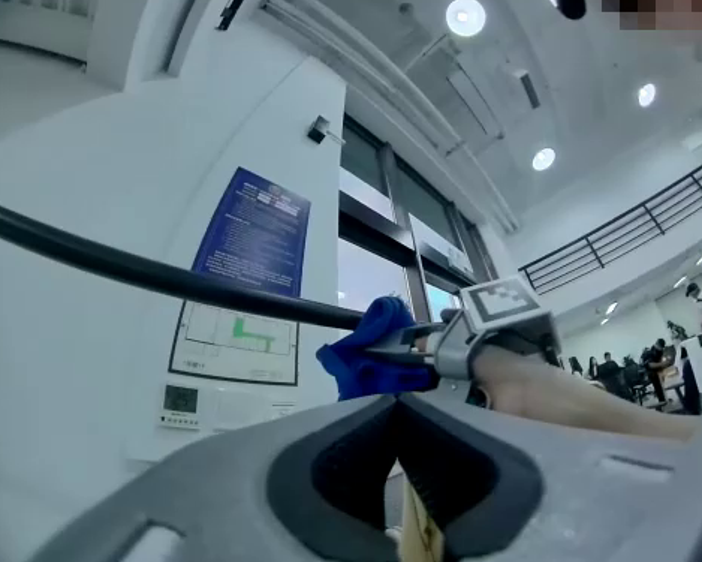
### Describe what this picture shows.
A gripper is in the foreground of a bright indoor space, with a blue cloth at the end of a long black pole, a blue poster on a white wall, tall windows and people in the background.

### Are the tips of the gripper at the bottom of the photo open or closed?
Closed, tips together

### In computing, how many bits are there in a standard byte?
Eight

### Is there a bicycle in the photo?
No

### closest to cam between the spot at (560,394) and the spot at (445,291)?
spot at (560,394)

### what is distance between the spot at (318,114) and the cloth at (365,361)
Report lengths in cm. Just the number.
162.0

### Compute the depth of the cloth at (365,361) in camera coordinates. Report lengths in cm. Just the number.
23.3

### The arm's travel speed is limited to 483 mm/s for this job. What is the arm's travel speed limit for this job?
The travel speed limit is 483 mm/s.

